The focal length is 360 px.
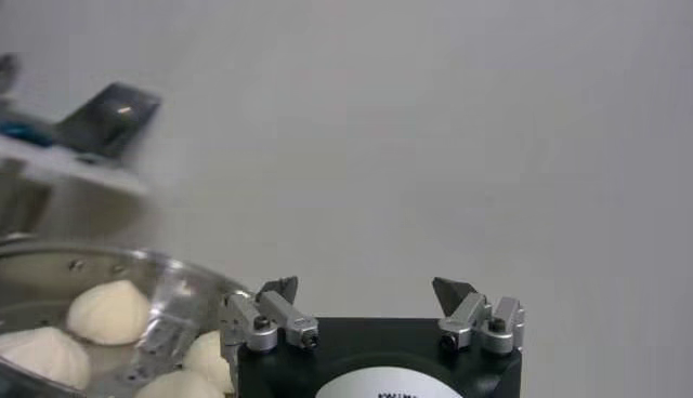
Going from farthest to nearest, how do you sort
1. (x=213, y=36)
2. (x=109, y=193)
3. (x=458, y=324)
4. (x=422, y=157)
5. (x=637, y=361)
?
(x=109, y=193)
(x=213, y=36)
(x=422, y=157)
(x=637, y=361)
(x=458, y=324)

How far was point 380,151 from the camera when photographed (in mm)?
595

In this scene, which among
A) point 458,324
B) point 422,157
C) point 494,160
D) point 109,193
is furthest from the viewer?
point 109,193

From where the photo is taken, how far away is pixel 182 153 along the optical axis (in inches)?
38.12

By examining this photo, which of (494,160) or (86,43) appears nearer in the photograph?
(494,160)

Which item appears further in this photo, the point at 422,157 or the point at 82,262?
the point at 422,157

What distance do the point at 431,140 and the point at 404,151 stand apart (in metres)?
0.047

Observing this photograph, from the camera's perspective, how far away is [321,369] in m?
0.129

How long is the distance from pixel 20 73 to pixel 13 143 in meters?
0.669

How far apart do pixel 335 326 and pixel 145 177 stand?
1.083 m

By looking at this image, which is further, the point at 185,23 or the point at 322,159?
the point at 185,23

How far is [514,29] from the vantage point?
517mm

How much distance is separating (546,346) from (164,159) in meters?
1.018

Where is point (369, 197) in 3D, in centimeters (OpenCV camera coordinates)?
(3.1, -0.5, 58.3)

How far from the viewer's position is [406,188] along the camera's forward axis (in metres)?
0.548

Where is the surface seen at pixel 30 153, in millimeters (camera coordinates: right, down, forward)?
(-631, -94, 694)

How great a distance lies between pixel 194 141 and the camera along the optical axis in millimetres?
949

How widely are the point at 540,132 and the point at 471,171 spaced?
99 mm

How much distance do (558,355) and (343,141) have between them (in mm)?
452

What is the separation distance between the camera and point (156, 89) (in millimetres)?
1044

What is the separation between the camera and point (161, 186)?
98.2 cm

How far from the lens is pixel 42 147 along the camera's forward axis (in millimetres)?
766

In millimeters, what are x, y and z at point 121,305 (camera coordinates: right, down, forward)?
(-244, 112, 374)
